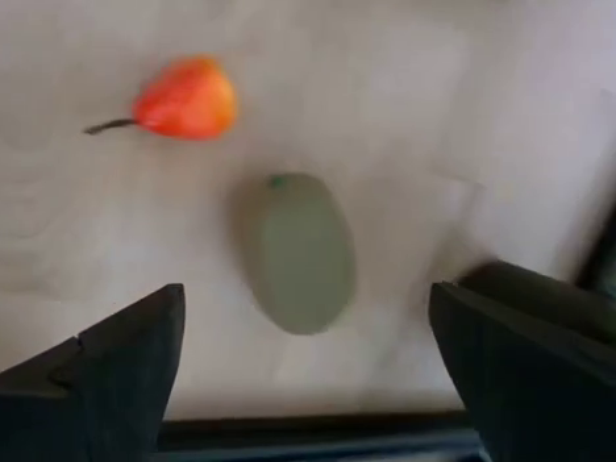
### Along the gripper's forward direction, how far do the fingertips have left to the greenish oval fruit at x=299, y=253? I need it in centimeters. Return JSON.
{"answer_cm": 5.8}

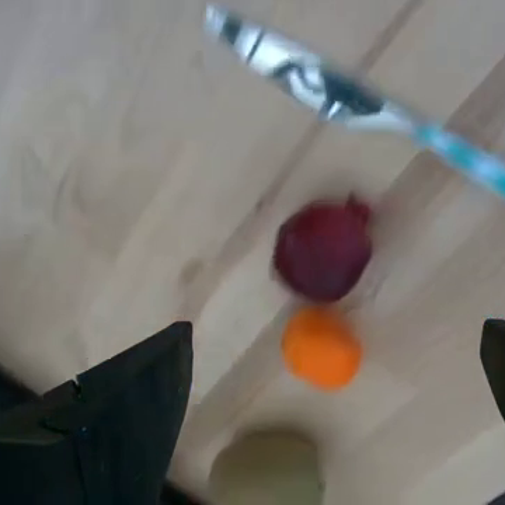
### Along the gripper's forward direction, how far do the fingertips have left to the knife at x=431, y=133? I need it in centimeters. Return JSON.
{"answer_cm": 12.6}

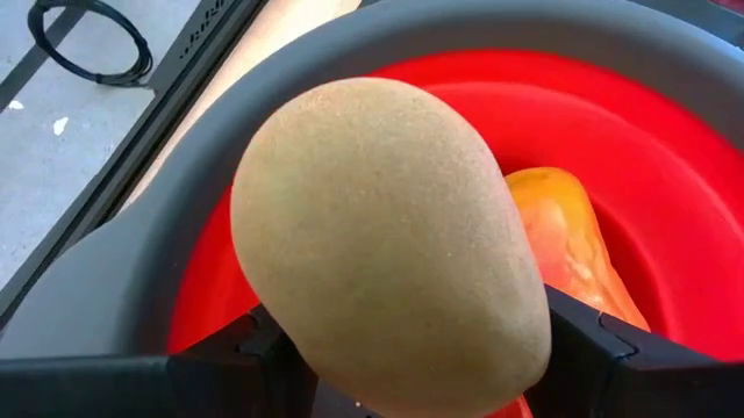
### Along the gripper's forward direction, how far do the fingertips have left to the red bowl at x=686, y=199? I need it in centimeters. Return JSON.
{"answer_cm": 2.2}

